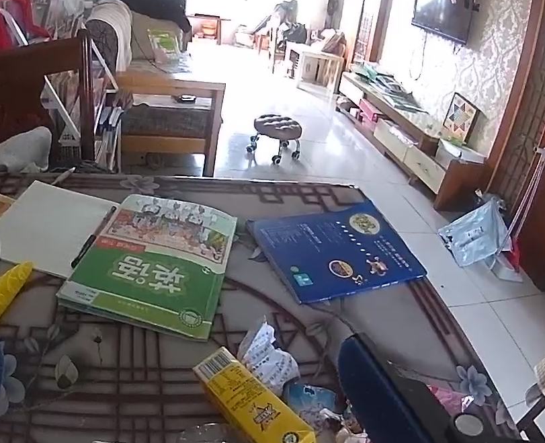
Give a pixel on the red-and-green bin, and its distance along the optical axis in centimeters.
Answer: I can't tell, because I don't see any red-and-green bin.
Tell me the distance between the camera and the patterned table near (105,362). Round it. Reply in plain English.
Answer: I'd estimate 39 cm.
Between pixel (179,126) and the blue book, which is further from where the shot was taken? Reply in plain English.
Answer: That's pixel (179,126).
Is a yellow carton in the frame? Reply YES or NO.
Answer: YES
